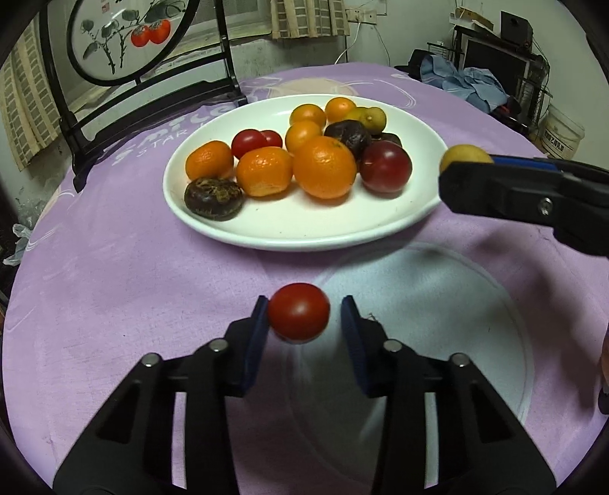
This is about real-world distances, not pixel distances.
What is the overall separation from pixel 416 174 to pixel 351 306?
13.3 cm

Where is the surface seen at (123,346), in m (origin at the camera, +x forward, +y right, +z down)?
(0.107, -0.119, 0.069)

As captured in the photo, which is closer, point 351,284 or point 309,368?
point 309,368

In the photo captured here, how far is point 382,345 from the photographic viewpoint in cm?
7.9

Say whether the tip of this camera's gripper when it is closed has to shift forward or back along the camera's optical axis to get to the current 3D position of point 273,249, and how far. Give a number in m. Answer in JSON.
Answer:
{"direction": "back", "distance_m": 0.018}

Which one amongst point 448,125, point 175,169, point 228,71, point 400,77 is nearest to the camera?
point 175,169

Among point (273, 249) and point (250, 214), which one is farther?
point (250, 214)

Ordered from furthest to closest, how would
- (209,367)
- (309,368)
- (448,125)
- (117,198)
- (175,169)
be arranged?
(448,125), (117,198), (175,169), (309,368), (209,367)

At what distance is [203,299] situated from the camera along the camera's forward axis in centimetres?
13.0

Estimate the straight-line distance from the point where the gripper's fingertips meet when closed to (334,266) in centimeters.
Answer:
2.9

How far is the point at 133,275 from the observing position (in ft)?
0.47

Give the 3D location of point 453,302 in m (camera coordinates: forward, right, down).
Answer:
(0.118, 0.091, 0.037)

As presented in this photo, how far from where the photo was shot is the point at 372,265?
0.14 metres

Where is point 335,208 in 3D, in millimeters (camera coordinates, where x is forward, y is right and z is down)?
(162, 21, -23)

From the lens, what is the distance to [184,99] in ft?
1.06

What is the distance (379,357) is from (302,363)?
47 millimetres

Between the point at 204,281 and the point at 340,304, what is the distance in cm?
8.5

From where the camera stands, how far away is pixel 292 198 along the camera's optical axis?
0.17 meters

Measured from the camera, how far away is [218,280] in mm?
138

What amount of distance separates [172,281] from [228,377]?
0.323ft

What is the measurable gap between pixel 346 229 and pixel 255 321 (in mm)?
83

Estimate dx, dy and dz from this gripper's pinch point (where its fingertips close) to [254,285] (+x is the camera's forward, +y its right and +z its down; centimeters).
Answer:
(0.5, -2.9, -0.9)

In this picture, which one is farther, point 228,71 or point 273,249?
point 228,71

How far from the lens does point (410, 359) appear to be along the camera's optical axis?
2.70 inches

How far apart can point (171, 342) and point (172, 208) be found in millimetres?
84

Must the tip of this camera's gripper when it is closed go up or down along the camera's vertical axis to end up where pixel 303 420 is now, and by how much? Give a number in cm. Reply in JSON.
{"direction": "down", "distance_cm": 5.0}

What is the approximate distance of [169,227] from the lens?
0.560 feet
